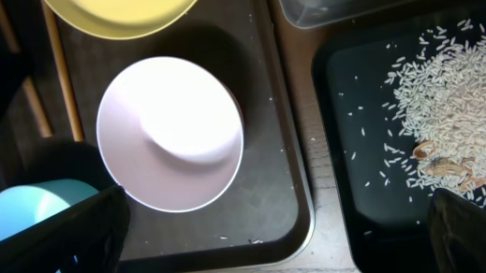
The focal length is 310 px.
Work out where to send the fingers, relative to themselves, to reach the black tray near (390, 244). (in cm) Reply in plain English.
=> Measured from the fingertips in the gripper frame, the black tray near (390, 244) lies 9.8 centimetres to the right, 14.4 centimetres down and 11.2 centimetres forward.
